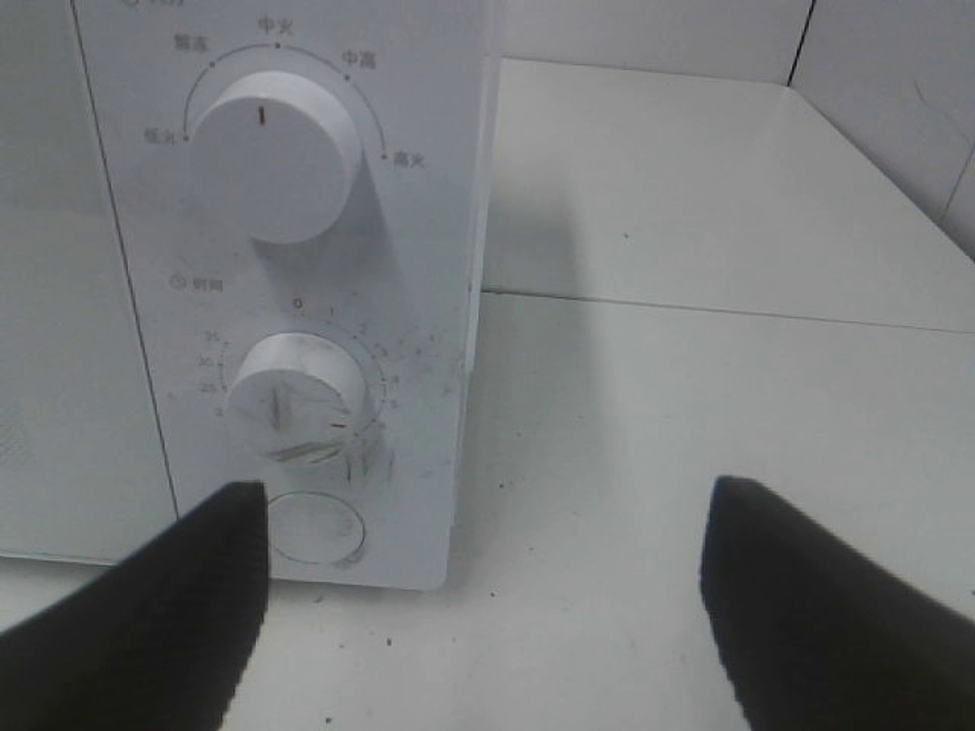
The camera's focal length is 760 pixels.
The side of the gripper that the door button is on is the left.
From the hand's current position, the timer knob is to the left.
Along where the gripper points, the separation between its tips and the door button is 12.1 cm.
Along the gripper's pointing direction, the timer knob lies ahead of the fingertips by 9.0 cm.
